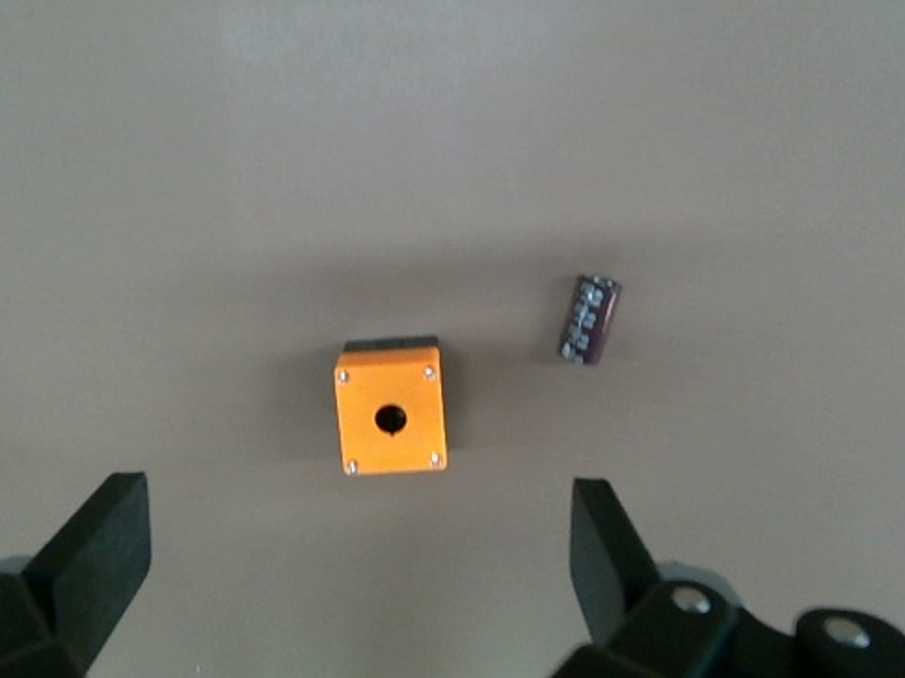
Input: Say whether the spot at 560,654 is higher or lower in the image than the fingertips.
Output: lower
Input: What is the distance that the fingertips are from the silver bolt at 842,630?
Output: 9.7 centimetres
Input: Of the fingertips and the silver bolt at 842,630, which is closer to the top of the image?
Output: the fingertips
